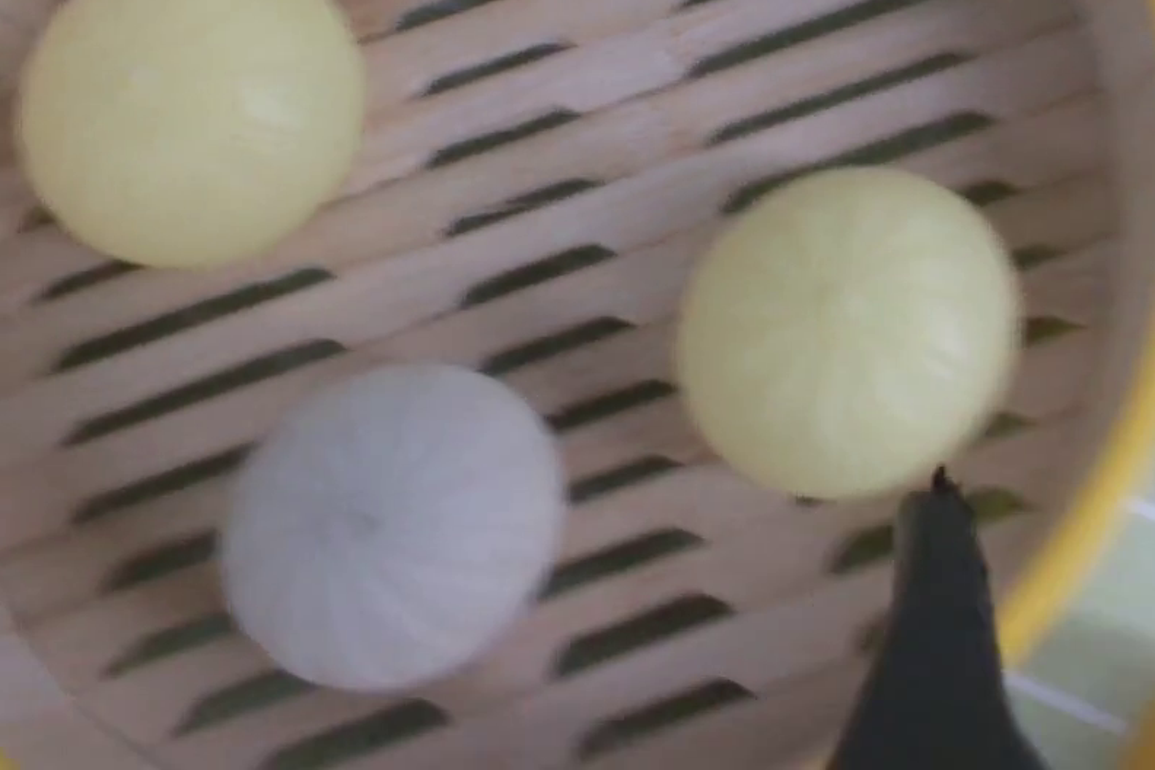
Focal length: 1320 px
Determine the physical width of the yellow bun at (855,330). 53 millimeters or so.
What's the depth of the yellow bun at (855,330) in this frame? The depth is 197 millimeters.
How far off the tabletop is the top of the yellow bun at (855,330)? It reaches 63 millimeters.
